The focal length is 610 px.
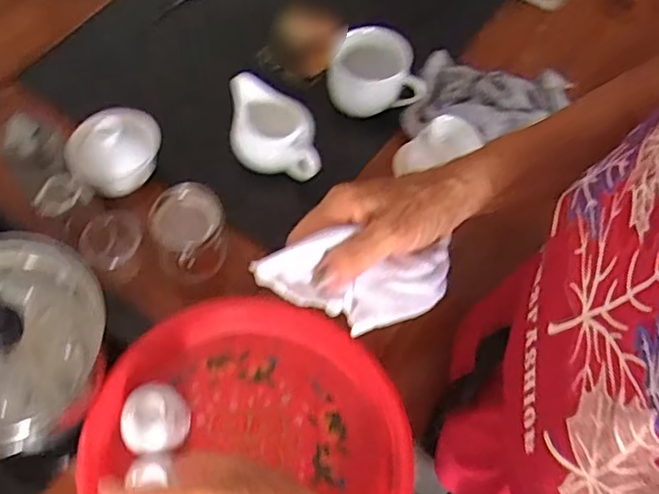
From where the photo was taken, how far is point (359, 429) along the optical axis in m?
0.50

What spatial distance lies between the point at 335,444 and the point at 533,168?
26.0 centimetres

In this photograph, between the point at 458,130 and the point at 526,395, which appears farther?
the point at 458,130

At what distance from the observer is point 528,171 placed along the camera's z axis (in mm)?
412

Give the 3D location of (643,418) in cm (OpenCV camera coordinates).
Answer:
(12.8, 7.1, 26.0)

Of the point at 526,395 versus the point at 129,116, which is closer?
the point at 526,395

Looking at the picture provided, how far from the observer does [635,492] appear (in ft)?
0.91

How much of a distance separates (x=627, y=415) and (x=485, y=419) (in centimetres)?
16.4

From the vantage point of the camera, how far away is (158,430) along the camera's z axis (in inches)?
18.10

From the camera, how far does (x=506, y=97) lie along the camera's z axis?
2.089 ft

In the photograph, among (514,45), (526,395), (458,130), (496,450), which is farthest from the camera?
(514,45)

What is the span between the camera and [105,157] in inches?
21.84

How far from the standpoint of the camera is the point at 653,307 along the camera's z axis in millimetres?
282

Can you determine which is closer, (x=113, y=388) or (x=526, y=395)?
(x=526, y=395)

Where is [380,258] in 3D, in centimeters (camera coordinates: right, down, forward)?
(3.1, 0.8, 38.2)

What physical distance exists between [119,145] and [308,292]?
0.28 meters

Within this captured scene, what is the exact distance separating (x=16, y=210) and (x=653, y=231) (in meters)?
0.54

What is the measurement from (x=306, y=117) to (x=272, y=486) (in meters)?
0.37

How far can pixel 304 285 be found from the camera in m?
0.38

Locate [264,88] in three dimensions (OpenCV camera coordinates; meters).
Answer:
(-0.068, -0.159, 0.620)

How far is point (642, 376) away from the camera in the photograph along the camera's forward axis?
0.27 m

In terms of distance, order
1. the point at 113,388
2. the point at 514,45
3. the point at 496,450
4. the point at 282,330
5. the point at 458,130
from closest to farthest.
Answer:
the point at 496,450 → the point at 113,388 → the point at 282,330 → the point at 458,130 → the point at 514,45

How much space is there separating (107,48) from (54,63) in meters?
0.07
